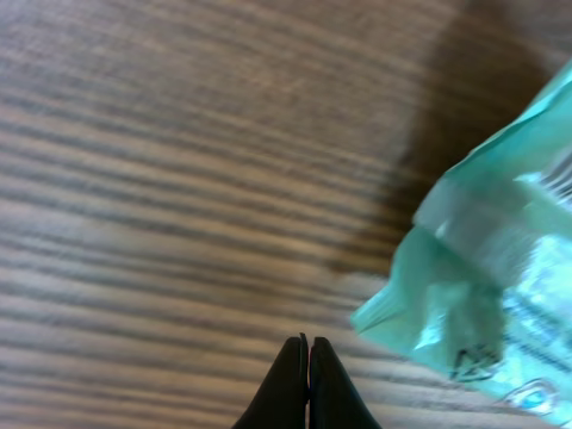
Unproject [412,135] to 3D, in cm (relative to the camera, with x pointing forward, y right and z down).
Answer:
(9.1, 3.1, -1.9)

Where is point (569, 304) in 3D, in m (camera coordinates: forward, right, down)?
(0.078, 0.060, 0.019)

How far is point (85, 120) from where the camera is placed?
8.8 centimetres

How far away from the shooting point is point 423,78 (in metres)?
0.086

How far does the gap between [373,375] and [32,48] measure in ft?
0.401

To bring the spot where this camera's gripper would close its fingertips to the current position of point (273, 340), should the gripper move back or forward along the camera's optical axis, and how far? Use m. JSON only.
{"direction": "forward", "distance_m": 0.018}

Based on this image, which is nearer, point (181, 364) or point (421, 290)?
point (421, 290)

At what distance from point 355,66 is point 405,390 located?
0.328 feet

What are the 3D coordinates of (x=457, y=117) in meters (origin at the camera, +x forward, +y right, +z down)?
(0.090, 0.041, -0.023)

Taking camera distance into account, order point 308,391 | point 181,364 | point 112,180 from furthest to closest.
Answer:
point 181,364 > point 112,180 > point 308,391

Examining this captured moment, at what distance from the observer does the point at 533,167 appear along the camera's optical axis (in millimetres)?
73

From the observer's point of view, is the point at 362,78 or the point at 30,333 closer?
the point at 362,78

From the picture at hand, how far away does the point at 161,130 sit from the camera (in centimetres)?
8.9

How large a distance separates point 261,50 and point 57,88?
1.75 inches

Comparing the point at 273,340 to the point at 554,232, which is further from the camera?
the point at 273,340

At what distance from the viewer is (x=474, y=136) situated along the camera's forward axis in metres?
0.092

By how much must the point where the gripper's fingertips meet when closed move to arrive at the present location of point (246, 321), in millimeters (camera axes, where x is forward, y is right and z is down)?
(15, -16, -5)

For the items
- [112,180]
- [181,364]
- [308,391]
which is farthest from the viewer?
[181,364]

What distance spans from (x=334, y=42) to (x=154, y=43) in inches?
1.50

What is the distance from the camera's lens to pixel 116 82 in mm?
85

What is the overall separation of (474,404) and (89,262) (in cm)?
12.8

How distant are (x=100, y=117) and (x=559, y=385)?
11.9 cm

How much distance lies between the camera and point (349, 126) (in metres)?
0.090

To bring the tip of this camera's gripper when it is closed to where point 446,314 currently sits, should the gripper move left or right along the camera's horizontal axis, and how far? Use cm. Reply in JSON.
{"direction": "right", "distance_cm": 3.0}

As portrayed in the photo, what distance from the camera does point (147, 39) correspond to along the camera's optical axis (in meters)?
0.082

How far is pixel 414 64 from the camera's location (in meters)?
0.085

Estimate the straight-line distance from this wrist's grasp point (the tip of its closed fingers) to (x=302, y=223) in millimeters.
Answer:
33
